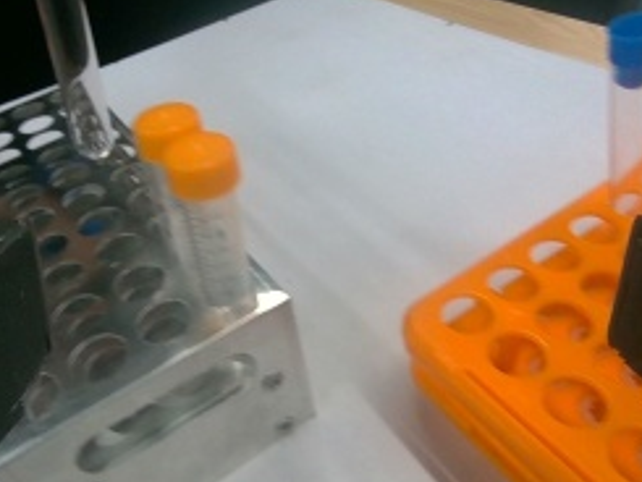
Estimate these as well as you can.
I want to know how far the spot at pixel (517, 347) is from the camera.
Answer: 197 millimeters.
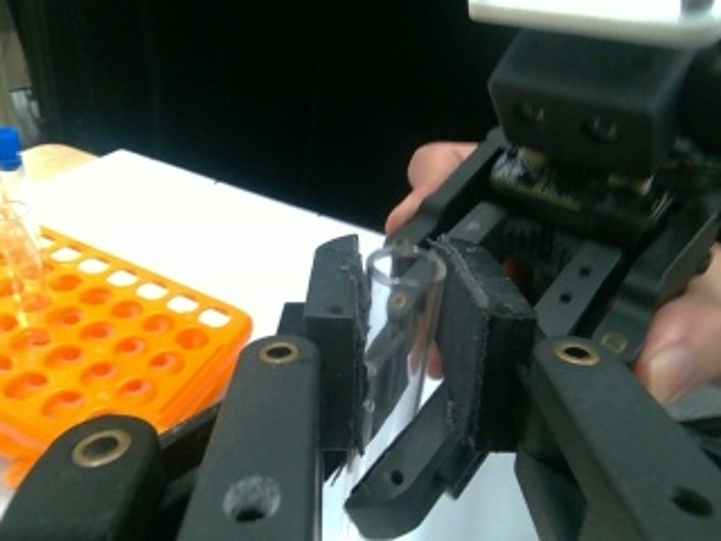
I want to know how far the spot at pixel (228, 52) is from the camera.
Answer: 1110 millimeters.
